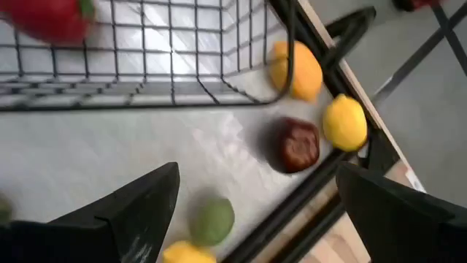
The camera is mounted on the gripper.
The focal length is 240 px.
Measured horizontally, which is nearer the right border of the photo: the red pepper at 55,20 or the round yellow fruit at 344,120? the round yellow fruit
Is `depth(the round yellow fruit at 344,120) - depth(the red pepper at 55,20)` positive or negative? positive
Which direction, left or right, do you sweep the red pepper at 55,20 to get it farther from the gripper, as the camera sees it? left
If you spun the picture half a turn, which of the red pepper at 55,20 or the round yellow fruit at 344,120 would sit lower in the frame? the red pepper
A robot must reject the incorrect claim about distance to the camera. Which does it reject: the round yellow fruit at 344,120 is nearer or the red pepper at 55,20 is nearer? the round yellow fruit is nearer
